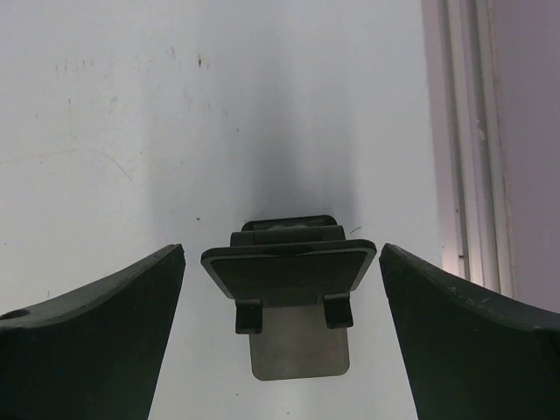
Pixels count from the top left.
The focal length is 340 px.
State how much farther from the camera the phone at pixel <289, 267> is than pixel <63, 331>. A rough figure will do. Say it as you would aloud. Seven centimetres.
For this image, determine the depth of pixel <237, 342>. A rough figure will do. Say it as you would aloud. Twenty-five centimetres.
Can you tell how much farther the camera is from the grey base plate at pixel <297, 350> than from pixel <320, 262>? A rough figure will do. Say it as you would aloud. Eleven centimetres.
distance camera pixel <59, 375>
A rough figure will do. Say it as you would aloud. Seven centimetres.
